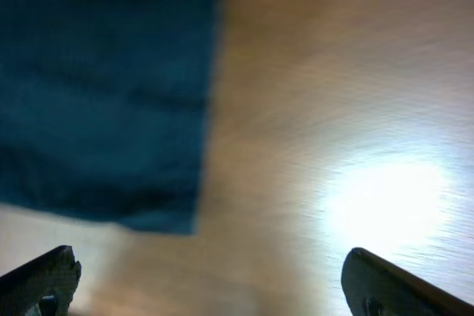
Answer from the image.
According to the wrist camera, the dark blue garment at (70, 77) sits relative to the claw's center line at 4.6 centimetres up.
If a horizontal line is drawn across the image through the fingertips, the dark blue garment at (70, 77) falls above it.
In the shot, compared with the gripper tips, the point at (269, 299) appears lower.
